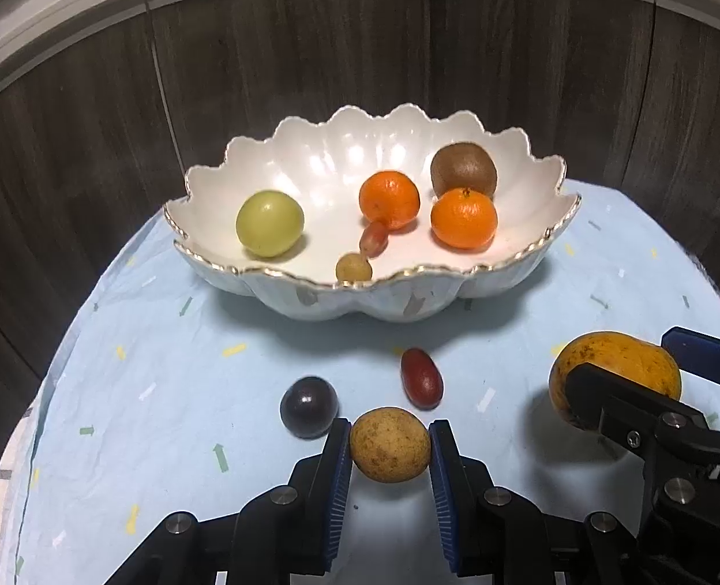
viewer distance to the surface at 289,463 = 14.8 cm.
more distant of the cloth-covered bench at 174,351 / the small speckled tan fruit at 390,442 = The cloth-covered bench.
camera depth of the surface at 383,581 = 10.4 cm.
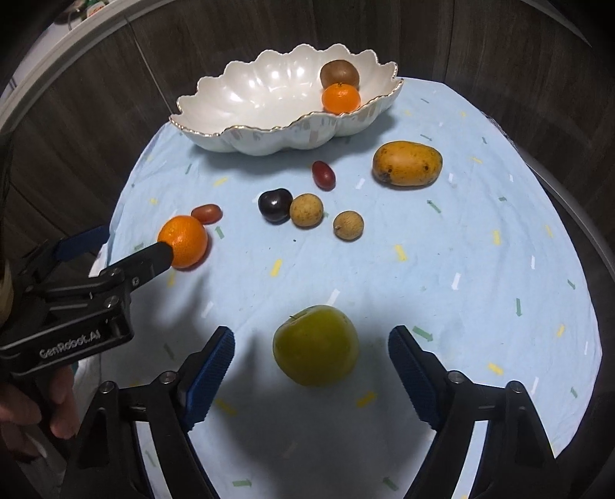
viewer distance to the green round fruit at 315,345 = 11.0 cm.
more distant of the large orange at 183,241 / the surface at 276,224 = The surface at 276,224.
camera depth of the yellow mango at 407,163 = 17.5 cm.
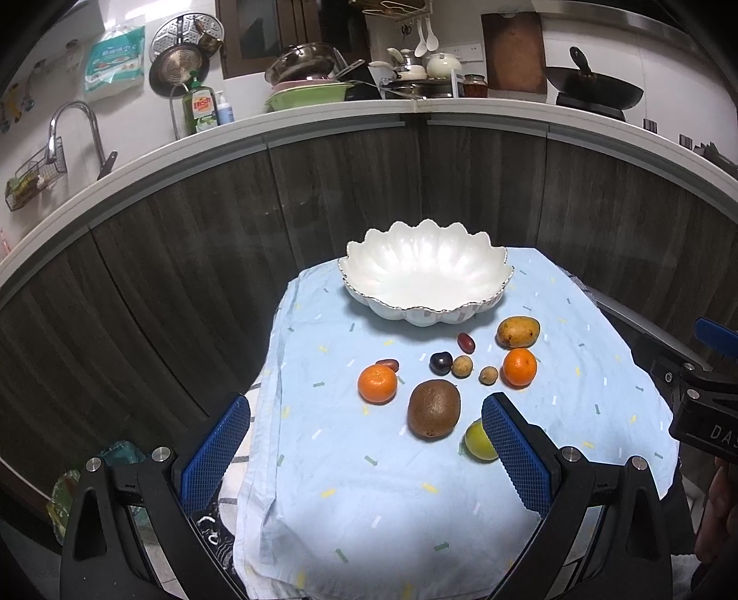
viewer distance to the dark plum-like fruit at 441,363 = 33.8 cm.
more distant of the surface at 432,110 / the brown kiwi at 434,409 = The surface at 432,110.
camera depth of the surface at 466,290 = 46.8 cm.
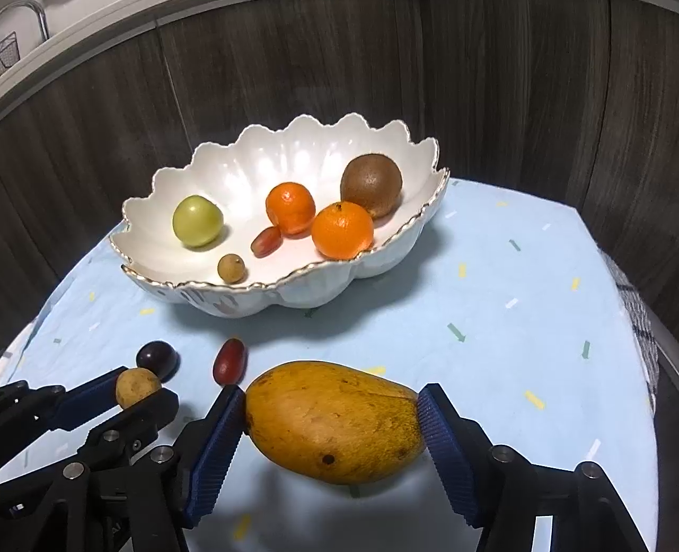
viewer distance to the yellow mango at 334,423 = 10.0 cm.
more distant of the surface at 368,257 / the surface at 105,266 = The surface at 105,266.
camera depth of the surface at 406,96 = 55.5 cm.
